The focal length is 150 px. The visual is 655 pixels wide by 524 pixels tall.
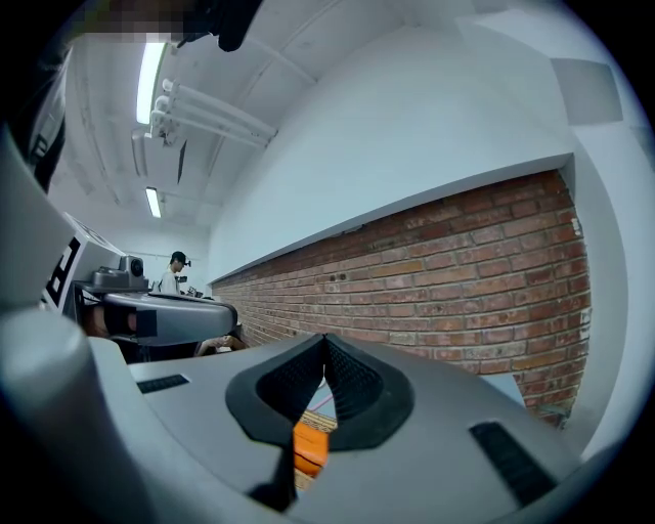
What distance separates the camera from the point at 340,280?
0.796m

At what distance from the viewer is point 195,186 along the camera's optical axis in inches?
92.19

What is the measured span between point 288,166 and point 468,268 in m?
1.243

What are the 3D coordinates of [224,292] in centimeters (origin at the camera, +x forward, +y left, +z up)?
(246.2, 187.9, -57.7)

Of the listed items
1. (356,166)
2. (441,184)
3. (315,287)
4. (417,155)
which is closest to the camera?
(441,184)

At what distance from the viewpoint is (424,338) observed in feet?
1.637

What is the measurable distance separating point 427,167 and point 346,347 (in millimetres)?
596

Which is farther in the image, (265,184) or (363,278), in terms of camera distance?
(265,184)

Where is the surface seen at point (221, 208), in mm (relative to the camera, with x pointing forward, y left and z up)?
(2894, 2337, 1138)

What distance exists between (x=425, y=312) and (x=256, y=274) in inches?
58.64

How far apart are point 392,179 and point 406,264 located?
33.3cm

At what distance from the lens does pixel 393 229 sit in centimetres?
63.1

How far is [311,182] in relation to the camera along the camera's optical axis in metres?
0.824

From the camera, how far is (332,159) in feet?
2.406

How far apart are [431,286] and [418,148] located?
20.04 inches

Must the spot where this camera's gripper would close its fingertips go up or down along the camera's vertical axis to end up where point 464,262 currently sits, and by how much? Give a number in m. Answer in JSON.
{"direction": "up", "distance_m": 0.045}

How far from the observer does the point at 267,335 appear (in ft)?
4.154

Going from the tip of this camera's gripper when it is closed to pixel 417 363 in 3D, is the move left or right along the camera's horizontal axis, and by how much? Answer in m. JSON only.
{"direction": "right", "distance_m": 0.052}

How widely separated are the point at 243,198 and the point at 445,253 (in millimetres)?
2131

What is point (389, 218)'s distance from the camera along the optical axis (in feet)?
2.118

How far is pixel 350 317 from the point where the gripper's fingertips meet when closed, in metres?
0.675

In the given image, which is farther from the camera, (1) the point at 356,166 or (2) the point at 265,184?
(2) the point at 265,184

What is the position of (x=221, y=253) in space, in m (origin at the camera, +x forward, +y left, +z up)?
(2.301, 1.801, 0.118)

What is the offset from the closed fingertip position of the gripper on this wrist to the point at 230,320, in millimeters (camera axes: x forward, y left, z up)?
(0, 71, 5)

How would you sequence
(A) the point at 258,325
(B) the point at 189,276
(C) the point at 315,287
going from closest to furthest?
(C) the point at 315,287, (A) the point at 258,325, (B) the point at 189,276

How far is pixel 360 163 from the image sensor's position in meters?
0.610
